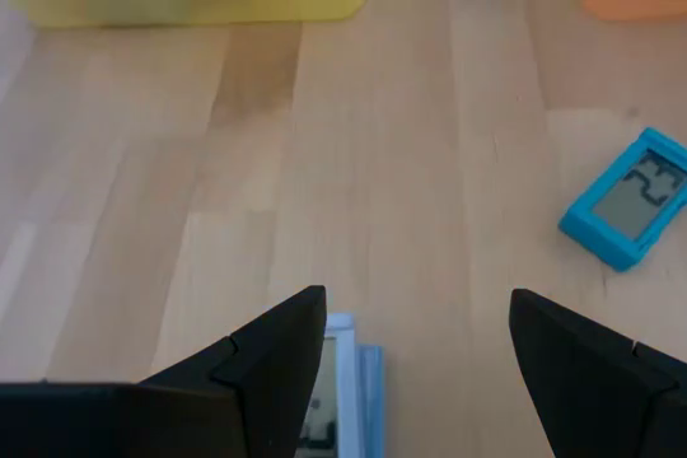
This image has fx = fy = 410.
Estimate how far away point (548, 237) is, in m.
0.189
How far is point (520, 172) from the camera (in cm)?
20.4
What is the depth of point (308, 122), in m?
0.228
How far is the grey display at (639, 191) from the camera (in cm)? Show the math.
Physical size ≈ 2.1 cm
Opposite edges: (623, 177), (660, 210)
Size in the image = √((660 − 623)² + (210 − 177)²) = 50 px
Depth = focal length × physical size / size in the image = 410 × 2.1 / 50 = 17.2 cm
